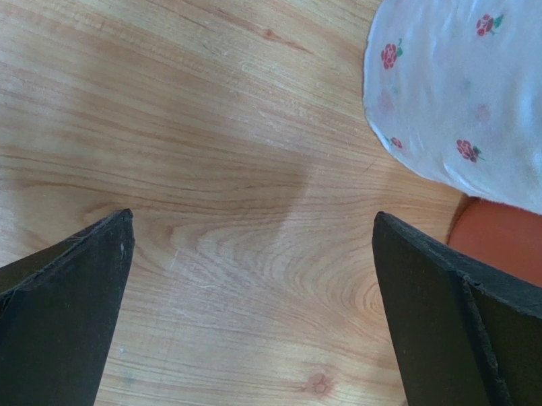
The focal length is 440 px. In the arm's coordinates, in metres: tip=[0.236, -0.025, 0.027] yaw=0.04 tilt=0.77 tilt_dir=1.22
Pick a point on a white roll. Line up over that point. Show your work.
White roll: at (536, 73)
Where the gripper would land: (233, 208)
Offset right in the picture ~ 0.054 m
Offset up in the picture ~ 0.050 m
Picture right, in the arm's axes = (cos(yaw), sin(yaw)) = (cos(0.04), sin(0.04)) = (0.999, 0.040)
Picture up, in the arm's axes = (-sin(yaw), cos(yaw)) = (-0.040, 0.999)
Move = offset right * picture right + offset up * picture up = 0.054 * (0.999, 0.040) + 0.050 * (-0.040, 0.999) = (0.052, 0.052) m
Goal = tip + move = (0.236, -0.025) + (0.052, 0.052) = (0.288, 0.027) m
Length of the move = sqrt(0.052**2 + 0.052**2) = 0.074 m
Lined up before the move (within 0.02 m)? 0.074 >= 0.02, so no
